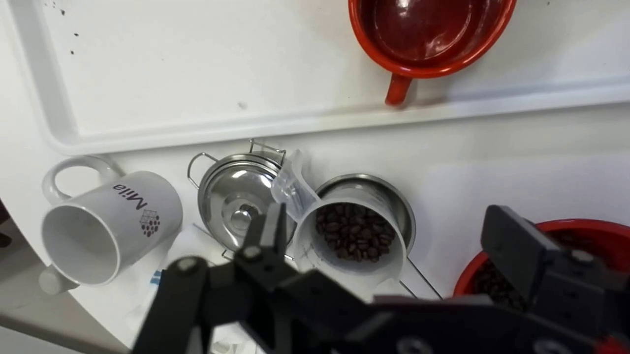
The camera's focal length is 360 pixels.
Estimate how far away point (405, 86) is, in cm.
27.3
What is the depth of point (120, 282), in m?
0.453
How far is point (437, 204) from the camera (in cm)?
32.7
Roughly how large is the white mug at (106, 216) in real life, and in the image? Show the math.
Real size ≈ 12.2 cm
Edge pixels: (64, 160), (138, 259)
Size in pixels = √((138 − 64)² + (259 − 160)²) = 124 px
